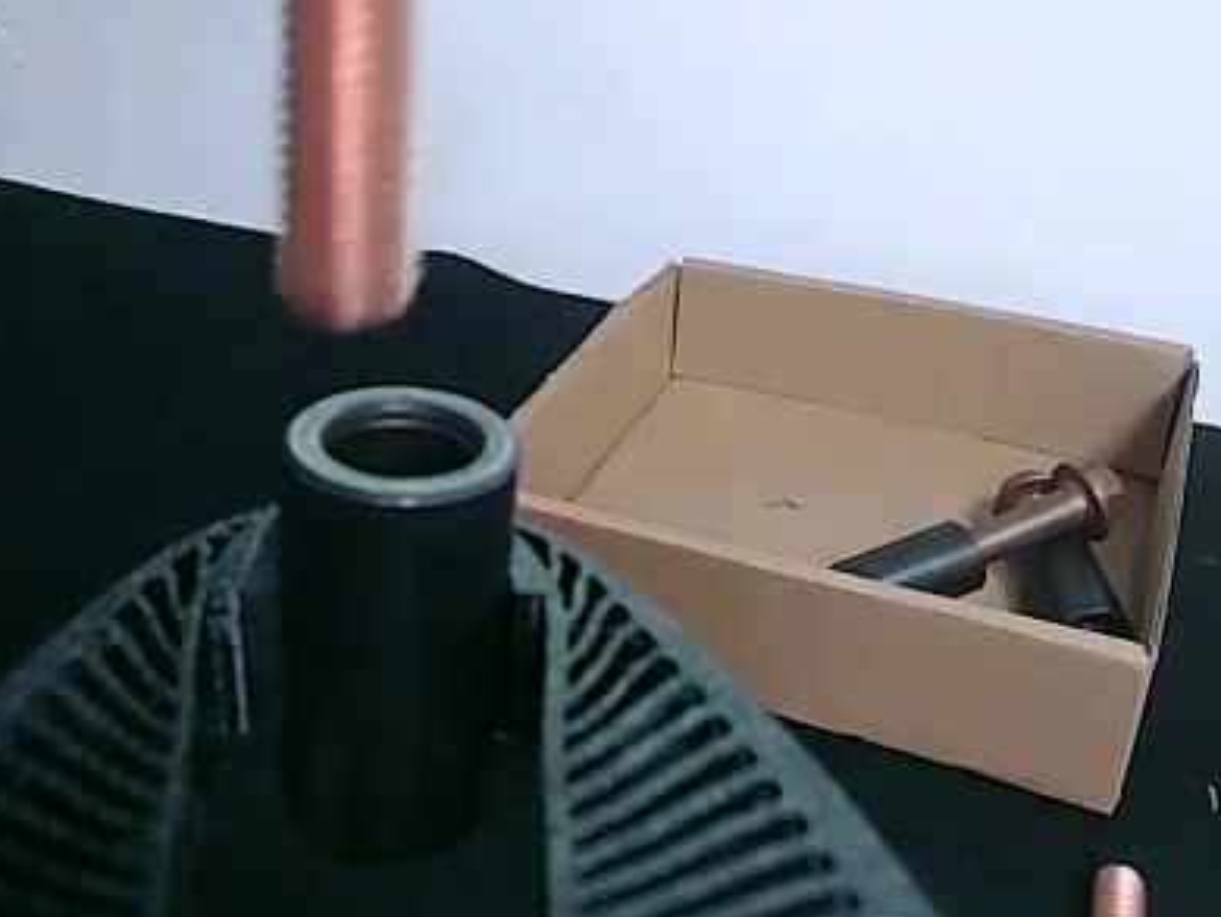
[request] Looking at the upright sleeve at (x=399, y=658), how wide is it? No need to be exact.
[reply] The upright sleeve at (x=399, y=658): about 2 centimeters.
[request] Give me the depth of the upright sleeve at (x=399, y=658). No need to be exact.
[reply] Approximately 12 centimeters.
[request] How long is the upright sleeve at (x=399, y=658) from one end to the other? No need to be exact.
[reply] I make the upright sleeve at (x=399, y=658) about 4 centimeters.
